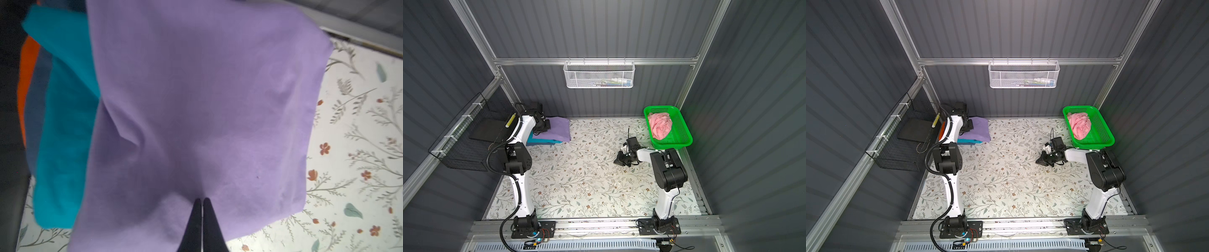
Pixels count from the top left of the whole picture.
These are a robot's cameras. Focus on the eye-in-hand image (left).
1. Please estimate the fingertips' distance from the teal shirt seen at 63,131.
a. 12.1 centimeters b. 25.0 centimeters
a
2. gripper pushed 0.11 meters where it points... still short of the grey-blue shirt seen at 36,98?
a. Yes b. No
b
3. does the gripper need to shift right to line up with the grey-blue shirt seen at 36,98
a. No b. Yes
a
